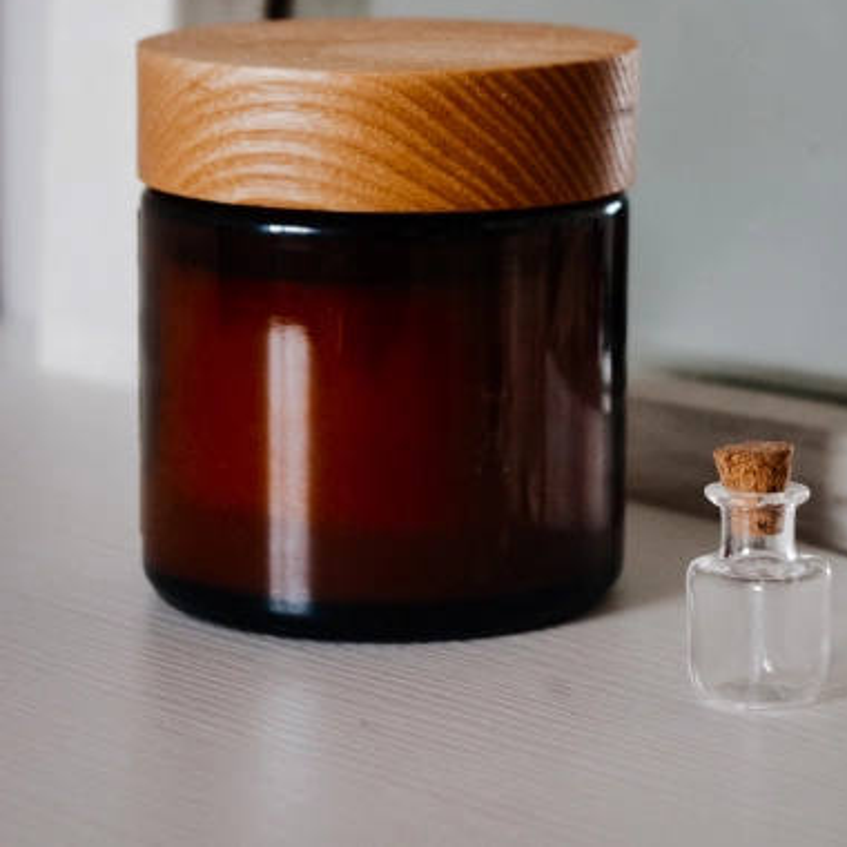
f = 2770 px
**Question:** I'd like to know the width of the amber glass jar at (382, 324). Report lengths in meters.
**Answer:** approximately 0.070 m

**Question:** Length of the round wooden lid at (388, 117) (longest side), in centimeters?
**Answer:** approximately 7.0 cm

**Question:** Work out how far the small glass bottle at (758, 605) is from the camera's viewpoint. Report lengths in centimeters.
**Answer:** approximately 39.2 cm

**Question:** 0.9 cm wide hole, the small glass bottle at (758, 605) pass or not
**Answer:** no

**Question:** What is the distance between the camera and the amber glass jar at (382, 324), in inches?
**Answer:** approximately 15.6 in

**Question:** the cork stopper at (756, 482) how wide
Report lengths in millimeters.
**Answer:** approximately 9 mm

